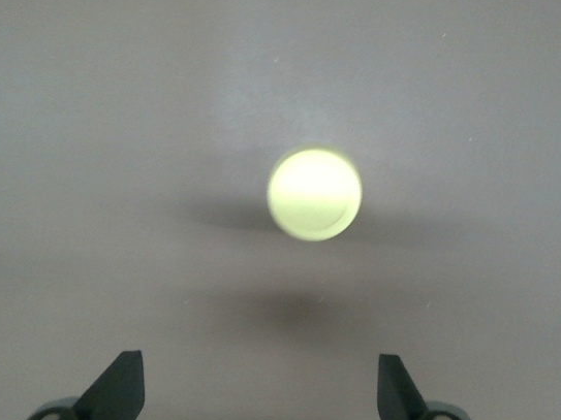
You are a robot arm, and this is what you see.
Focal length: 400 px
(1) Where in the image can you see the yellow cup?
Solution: (x=314, y=195)
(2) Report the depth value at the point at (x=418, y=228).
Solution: About 12.6in from the camera.
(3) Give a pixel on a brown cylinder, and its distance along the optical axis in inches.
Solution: I don't see the brown cylinder anywhere in the frame.
